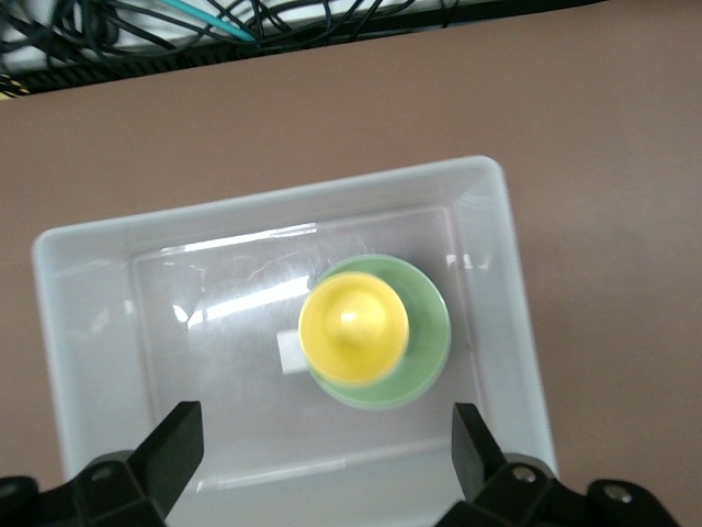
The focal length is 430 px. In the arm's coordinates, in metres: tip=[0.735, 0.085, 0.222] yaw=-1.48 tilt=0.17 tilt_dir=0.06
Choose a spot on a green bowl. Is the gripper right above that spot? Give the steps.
Green bowl: pixel (422, 362)
Spot straight below the gripper: (339, 374)
Gap right in the picture ≈ 0.064 m
Gap up in the picture ≈ 0.000 m
Picture right, in the arm's axes = (cos(yaw), sin(yaw)) = (cos(-1.48), sin(-1.48)) = (0.091, -0.996)
Picture up, in the arm's axes = (-sin(yaw), cos(yaw)) = (0.996, 0.091)
Move = gap right · picture right + gap up · picture up = 0.064 · (0.091, -0.996) + 0.000 · (0.996, 0.091) = (0.006, -0.064) m
New position = tip + move = (0.735, 0.085) + (0.006, -0.064) = (0.741, 0.021) m
Length of the move = √(0.006² + (-0.064)²) = 0.064 m
Lined up (within 0.02 m)? 0.064 ≥ 0.02, so no
